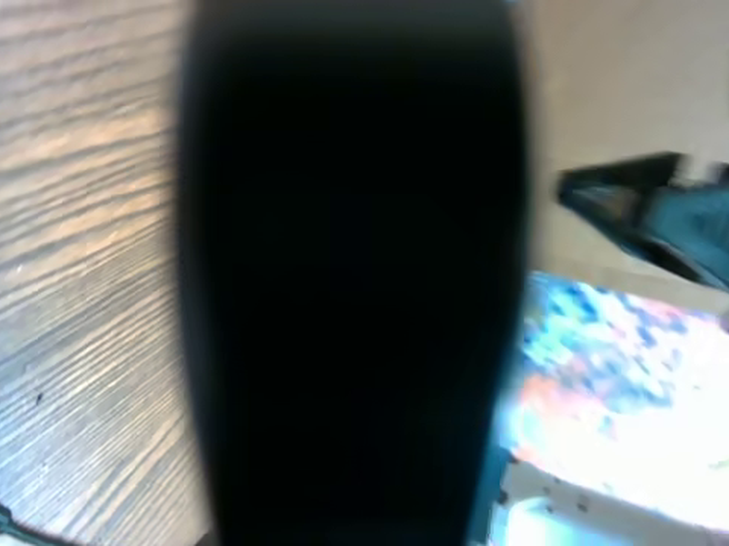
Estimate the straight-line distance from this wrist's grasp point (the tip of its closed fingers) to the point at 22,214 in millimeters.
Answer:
143

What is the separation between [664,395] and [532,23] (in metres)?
0.713

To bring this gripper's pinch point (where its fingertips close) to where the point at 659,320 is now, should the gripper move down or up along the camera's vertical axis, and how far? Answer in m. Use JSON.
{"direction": "down", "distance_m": 0.051}

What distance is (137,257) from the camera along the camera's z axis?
215 millimetres

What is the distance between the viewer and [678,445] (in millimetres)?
995

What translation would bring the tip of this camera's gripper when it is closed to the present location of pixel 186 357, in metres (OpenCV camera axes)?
(-0.090, 0.012, 0.168)

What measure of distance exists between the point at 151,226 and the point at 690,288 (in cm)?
90.7

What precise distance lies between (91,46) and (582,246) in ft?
2.878

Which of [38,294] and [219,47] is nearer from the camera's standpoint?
[38,294]

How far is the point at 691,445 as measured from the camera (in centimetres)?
98.2

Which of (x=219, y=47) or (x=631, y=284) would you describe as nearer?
(x=219, y=47)

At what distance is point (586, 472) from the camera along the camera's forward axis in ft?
3.763

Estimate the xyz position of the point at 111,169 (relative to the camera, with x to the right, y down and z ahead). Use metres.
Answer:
(-0.102, -0.042, 0.192)

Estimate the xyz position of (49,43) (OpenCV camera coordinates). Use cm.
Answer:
(-10.6, -7.8, 15.8)

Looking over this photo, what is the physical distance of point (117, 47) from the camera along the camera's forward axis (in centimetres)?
18.1

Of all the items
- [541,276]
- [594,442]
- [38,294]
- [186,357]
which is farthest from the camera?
[594,442]

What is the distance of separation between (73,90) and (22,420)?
0.422 feet

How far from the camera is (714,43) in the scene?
67.8 cm

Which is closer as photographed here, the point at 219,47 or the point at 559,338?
the point at 219,47

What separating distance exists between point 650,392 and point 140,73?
105.2 centimetres

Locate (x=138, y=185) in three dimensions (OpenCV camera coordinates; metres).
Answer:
(-0.097, -0.038, 0.206)

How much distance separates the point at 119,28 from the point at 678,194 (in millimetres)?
228

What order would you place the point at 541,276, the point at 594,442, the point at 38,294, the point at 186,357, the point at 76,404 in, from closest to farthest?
1. the point at 38,294
2. the point at 76,404
3. the point at 186,357
4. the point at 541,276
5. the point at 594,442

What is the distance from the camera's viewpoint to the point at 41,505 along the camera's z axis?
59 millimetres

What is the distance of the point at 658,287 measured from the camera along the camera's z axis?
878mm

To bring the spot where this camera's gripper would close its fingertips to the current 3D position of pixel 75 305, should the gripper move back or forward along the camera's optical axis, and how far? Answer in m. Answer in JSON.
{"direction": "forward", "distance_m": 0.098}

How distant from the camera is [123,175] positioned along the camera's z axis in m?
0.198
